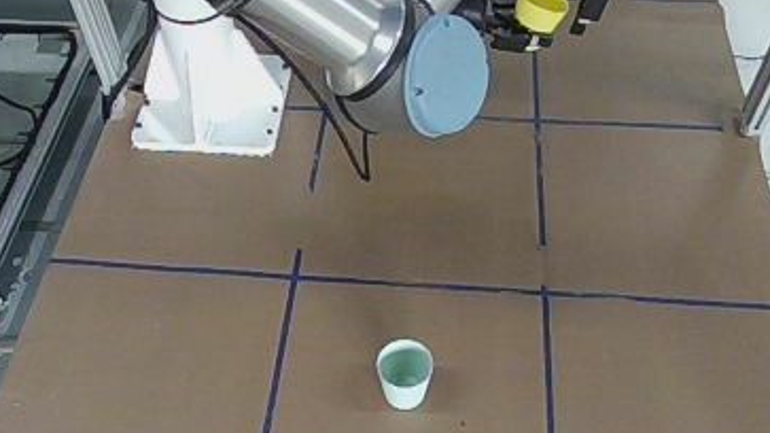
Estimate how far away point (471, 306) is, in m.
1.220
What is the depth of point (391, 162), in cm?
140.0
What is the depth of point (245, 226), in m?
1.312
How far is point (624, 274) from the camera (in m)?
1.257
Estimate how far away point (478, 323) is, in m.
1.202
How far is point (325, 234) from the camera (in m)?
1.303
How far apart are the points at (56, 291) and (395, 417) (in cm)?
57.7
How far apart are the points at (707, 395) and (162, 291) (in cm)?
83.9
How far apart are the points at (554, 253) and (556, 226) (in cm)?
6.1
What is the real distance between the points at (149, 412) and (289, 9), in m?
0.641
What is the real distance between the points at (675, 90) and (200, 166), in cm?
91.2
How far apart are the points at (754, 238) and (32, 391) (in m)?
1.154
